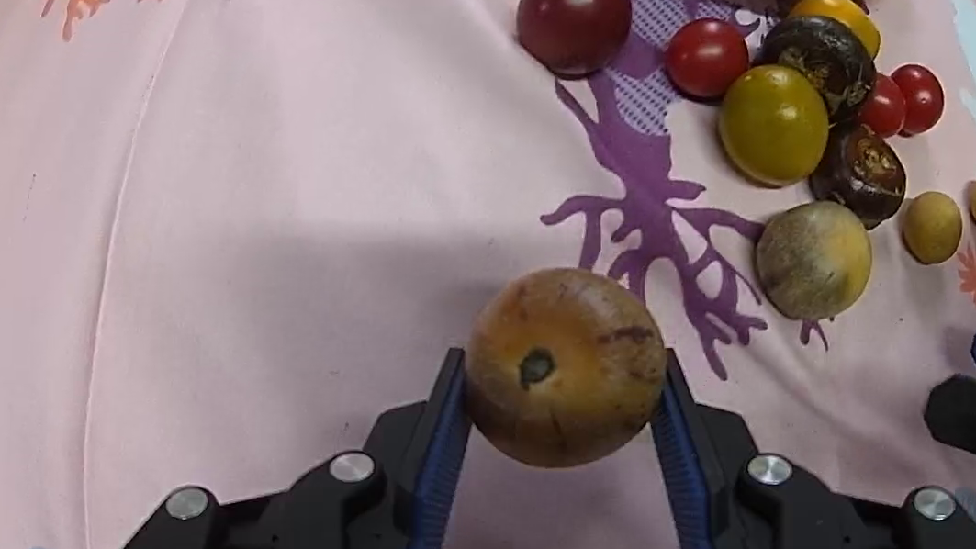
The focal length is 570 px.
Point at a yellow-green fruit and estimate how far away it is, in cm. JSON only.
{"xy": [775, 123], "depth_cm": 17.3}
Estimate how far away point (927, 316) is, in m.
0.193
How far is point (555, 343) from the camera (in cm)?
10.1
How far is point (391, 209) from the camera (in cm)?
17.1
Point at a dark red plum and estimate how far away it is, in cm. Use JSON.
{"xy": [575, 15], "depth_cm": 17.6}
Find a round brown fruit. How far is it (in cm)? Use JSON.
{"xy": [564, 366], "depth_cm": 9.9}
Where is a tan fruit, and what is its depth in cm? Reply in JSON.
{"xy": [813, 261], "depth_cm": 16.2}
